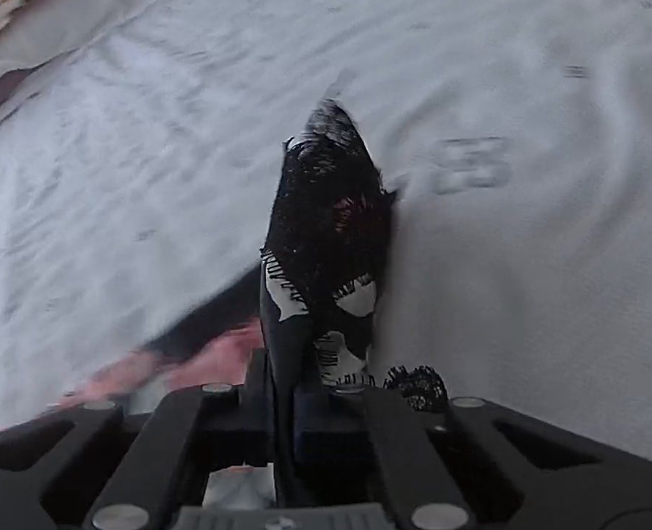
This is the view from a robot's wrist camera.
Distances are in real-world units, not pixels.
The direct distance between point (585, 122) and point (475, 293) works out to 10 cm.
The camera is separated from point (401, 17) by 39 cm.
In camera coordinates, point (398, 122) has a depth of 30 cm.
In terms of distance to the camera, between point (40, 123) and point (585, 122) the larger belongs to point (40, 123).
